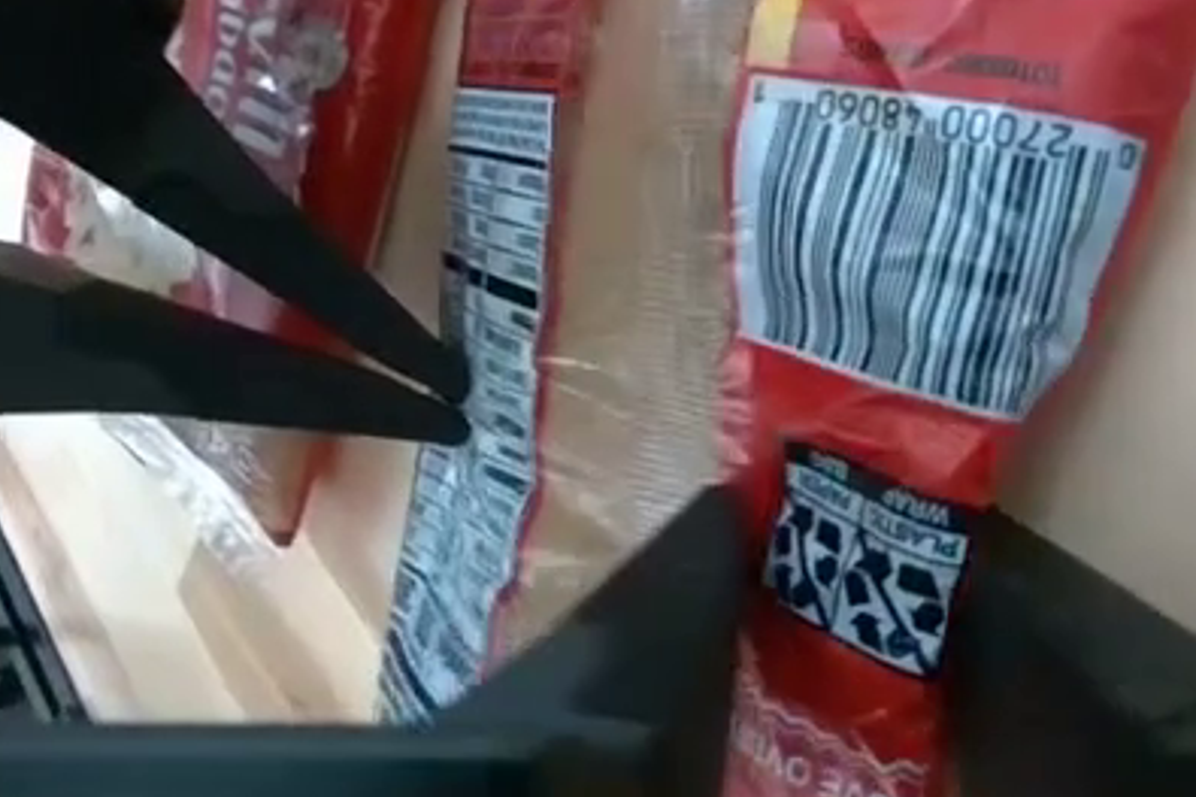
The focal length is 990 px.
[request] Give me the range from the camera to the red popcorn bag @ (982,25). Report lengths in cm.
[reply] Depth: 8.1 cm.
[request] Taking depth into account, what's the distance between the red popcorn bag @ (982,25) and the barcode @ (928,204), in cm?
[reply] I'd say 1.5 cm.
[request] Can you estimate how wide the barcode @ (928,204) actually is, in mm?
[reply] About 34 mm, judging by the image.
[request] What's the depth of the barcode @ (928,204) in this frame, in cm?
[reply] 8.3 cm.
